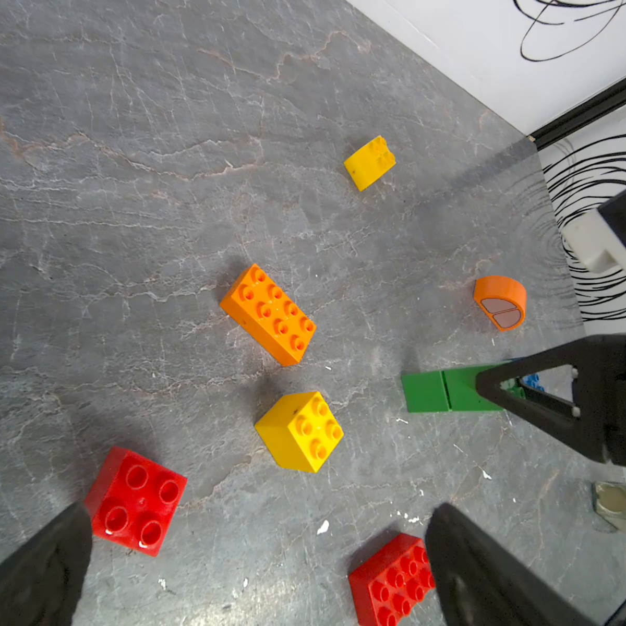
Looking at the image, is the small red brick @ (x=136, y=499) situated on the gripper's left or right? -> Easy: left.
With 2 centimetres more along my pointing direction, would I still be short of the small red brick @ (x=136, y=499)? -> yes
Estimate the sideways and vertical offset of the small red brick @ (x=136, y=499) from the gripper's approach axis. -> Go 5.3 centimetres to the left and 4.3 centimetres down.
